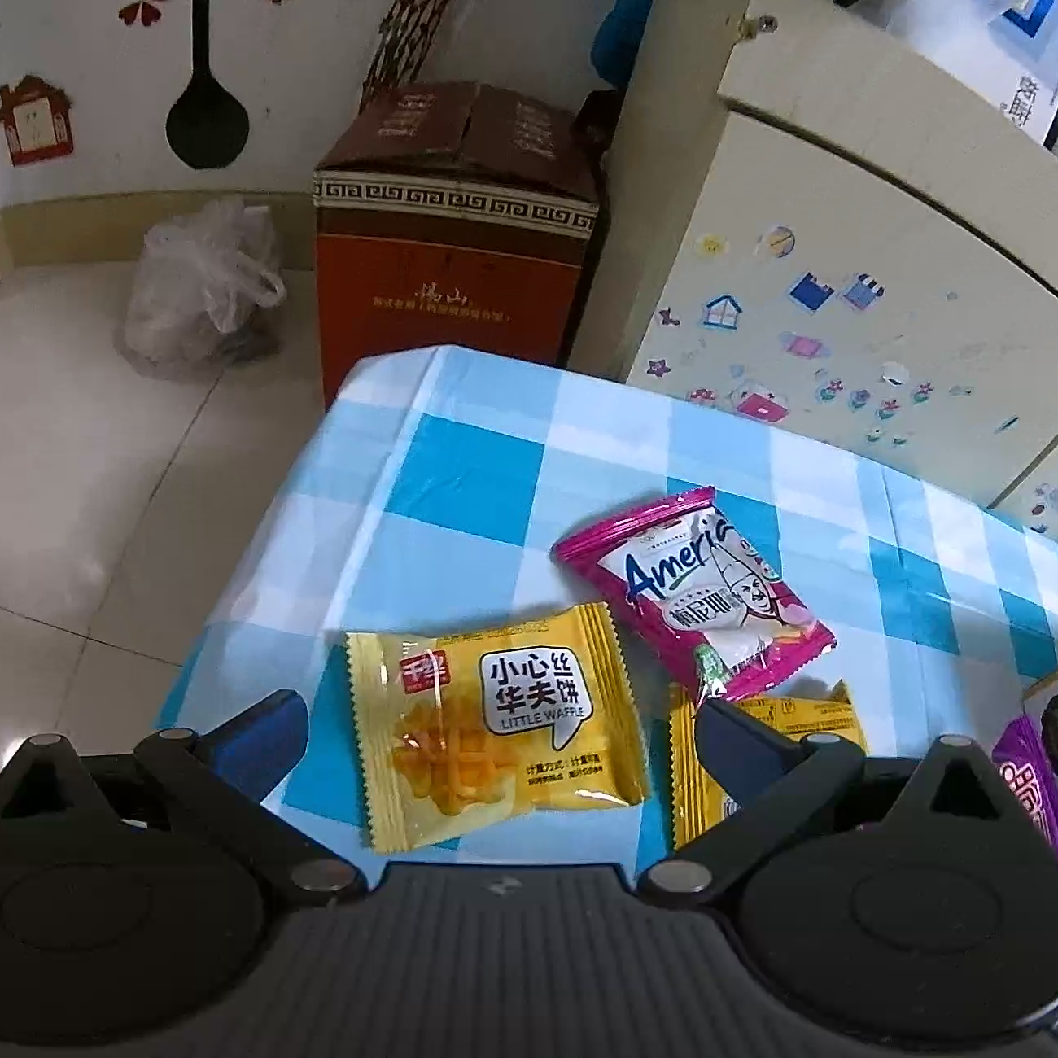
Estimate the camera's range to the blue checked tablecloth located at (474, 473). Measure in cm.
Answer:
~23.4 centimeters
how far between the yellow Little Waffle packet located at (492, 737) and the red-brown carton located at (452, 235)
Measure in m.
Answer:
~0.359 meters
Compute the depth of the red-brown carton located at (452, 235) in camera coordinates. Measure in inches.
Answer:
~15.3 inches
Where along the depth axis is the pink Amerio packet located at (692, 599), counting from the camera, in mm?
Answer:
~197 millimeters
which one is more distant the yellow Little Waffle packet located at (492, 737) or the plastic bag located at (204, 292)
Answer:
the plastic bag
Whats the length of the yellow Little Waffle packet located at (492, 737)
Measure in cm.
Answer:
~8.4 centimeters
